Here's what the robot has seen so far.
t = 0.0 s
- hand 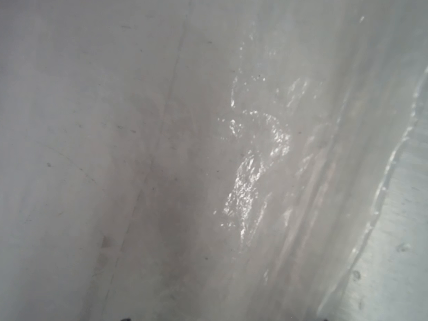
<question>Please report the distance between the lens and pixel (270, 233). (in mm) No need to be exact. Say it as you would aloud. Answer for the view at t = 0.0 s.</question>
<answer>One hundred three millimetres.</answer>
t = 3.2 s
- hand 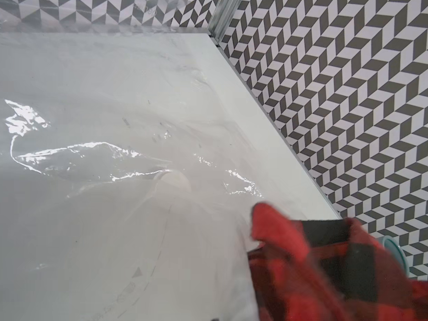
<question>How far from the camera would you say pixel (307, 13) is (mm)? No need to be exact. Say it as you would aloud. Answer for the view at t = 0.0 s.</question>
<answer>One hundred eleven millimetres.</answer>
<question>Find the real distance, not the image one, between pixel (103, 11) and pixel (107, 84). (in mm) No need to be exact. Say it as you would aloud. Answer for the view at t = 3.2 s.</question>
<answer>One hundred eighteen millimetres.</answer>
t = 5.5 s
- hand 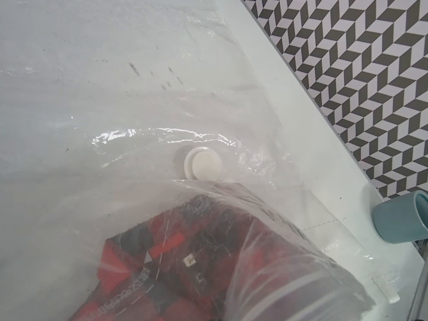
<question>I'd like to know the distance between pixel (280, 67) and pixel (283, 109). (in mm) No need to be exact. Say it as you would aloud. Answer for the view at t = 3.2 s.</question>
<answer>Ninety-one millimetres.</answer>
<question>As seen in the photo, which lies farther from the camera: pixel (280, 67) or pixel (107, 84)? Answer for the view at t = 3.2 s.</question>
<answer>Pixel (280, 67).</answer>
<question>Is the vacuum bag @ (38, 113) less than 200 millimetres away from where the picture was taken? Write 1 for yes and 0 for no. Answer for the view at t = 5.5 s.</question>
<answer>0</answer>
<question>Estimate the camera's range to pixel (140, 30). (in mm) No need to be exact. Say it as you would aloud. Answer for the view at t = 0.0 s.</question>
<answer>One hundred twenty-eight millimetres.</answer>
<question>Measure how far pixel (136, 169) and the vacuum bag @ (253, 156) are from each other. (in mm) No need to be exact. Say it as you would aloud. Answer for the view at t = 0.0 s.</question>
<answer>Sixty millimetres.</answer>
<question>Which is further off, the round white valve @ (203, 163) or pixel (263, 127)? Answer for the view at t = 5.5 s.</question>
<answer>Pixel (263, 127).</answer>
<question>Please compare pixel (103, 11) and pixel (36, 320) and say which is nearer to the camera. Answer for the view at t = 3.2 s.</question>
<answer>Pixel (36, 320).</answer>
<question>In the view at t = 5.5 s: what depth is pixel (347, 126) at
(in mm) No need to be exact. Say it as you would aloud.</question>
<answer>Five hundred fifty-seven millimetres.</answer>
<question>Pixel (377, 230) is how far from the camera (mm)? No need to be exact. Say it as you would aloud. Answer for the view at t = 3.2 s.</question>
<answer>Five hundred thirty-seven millimetres.</answer>
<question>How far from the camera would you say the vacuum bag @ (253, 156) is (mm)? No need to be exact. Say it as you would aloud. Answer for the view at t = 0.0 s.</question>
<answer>One hundred nine millimetres.</answer>
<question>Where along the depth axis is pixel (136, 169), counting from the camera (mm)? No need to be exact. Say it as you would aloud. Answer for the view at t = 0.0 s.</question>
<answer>One hundred nineteen millimetres.</answer>
